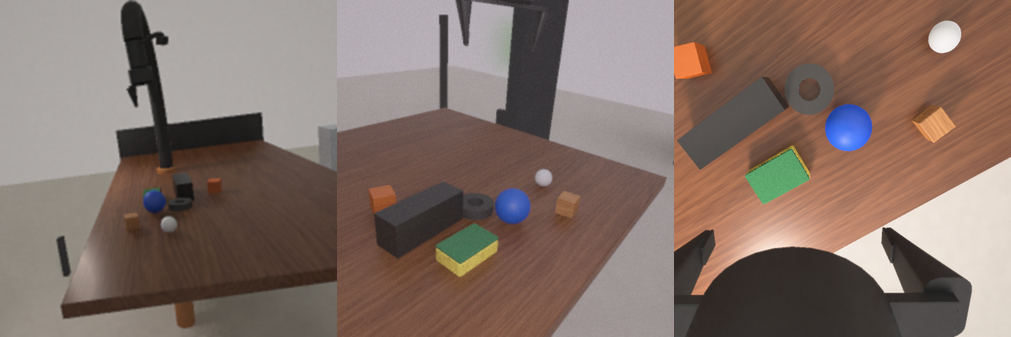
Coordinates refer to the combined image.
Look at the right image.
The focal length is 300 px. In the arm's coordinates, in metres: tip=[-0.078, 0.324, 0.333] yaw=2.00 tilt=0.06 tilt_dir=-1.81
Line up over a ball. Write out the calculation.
Ball: pixel (848, 127)
Going straight down, the gripper lands at: (810, 138)
Gap right in the image ≈ 0.051 m
Gap up in the image ≈ 0.026 m
Image right, in the arm's axes = (cos(yaw), sin(yaw)) = (cos(2.00), sin(2.00)) = (-0.416, 0.909)
Image up, in the arm's axes = (-sin(yaw), cos(yaw)) = (-0.909, -0.416)
Move = gap right * image right + gap up * image up = 0.051 * (-0.416, 0.909) + 0.026 * (-0.909, -0.416) = (-0.045, 0.036) m
Goal = tip + move = (-0.078, 0.324) + (-0.045, 0.036) = (-0.123, 0.360) m
Length of the move = sqrt((-0.045)^2 + 0.036^2) = 0.058 m
Already lined up (within 0.02 m)? 0.058 >= 0.02, so no
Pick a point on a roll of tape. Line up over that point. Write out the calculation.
Roll of tape: pixel (795, 83)
Going straight down, the gripper lands at: (810, 138)
Gap right in the image ≈ -0.020 m
Gap up in the image ≈ 0.083 m
Image right, in the arm's axes = (cos(yaw), sin(yaw)) = (cos(2.00), sin(2.00)) = (-0.416, 0.909)
Image up, in the arm's axes = (-sin(yaw), cos(yaw)) = (-0.909, -0.416)
Move = gap right * image right + gap up * image up = -0.020 * (-0.416, 0.909) + 0.083 * (-0.909, -0.416) = (-0.067, -0.053) m
Goal = tip + move = (-0.078, 0.324) + (-0.067, -0.053) = (-0.145, 0.271) m
Length of the move = sqrt((-0.067)^2 + (-0.053)^2) = 0.085 m
Already lined up (within 0.02 m)? 0.085 >= 0.02, so no
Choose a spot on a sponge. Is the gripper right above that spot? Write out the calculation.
Sponge: pixel (778, 175)
Going straight down, the gripper lands at: (810, 138)
Gap right in the image ≈ -0.050 m
Gap up in the image ≈ -0.051 m
Image right, in the arm's axes = (cos(yaw), sin(yaw)) = (cos(2.00), sin(2.00)) = (-0.416, 0.909)
Image up, in the arm's axes = (-sin(yaw), cos(yaw)) = (-0.909, -0.416)
Move = gap right * image right + gap up * image up = -0.050 * (-0.416, 0.909) + (-0.051) * (-0.909, -0.416) = (0.067, -0.024) m
Goal = tip + move = (-0.078, 0.324) + (0.067, -0.024) = (-0.011, 0.300) m
Length of the move = sqrt(0.067^2 + (-0.024)^2) = 0.071 m
Lined up (within 0.02 m)? 0.071 >= 0.02, so no
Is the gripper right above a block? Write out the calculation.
Block: pixel (733, 122)
Going straight down, the gripper lands at: (810, 138)
Gap right in the image ≈ -0.104 m
Gap up in the image ≈ 0.034 m
Image right, in the arm's axes = (cos(yaw), sin(yaw)) = (cos(2.00), sin(2.00)) = (-0.416, 0.909)
Image up, in the arm's axes = (-sin(yaw), cos(yaw)) = (-0.909, -0.416)
Move = gap right * image right + gap up * image up = -0.104 * (-0.416, 0.909) + 0.034 * (-0.909, -0.416) = (0.012, -0.109) m
Goal = tip + move = (-0.078, 0.324) + (0.012, -0.109) = (-0.066, 0.215) m
Length of the move = sqrt(0.012^2 + (-0.109)^2) = 0.110 m
Lined up (within 0.02 m)? 0.110 >= 0.02, so no
